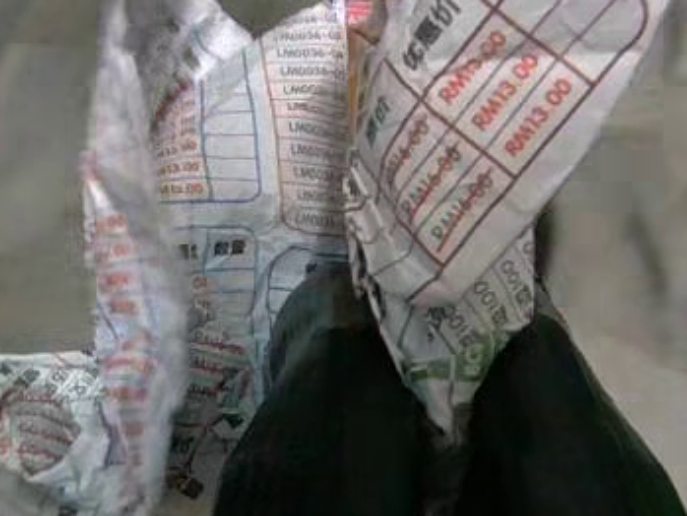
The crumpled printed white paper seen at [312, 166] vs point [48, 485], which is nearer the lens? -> point [48, 485]
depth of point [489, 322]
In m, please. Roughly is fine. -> 0.06 m
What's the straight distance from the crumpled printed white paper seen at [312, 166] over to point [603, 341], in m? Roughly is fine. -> 0.66 m
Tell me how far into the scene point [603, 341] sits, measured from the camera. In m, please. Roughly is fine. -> 0.71 m
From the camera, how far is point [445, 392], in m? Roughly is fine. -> 0.06 m
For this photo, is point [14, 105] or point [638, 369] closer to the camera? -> point [638, 369]
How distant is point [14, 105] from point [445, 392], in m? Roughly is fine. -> 0.95 m
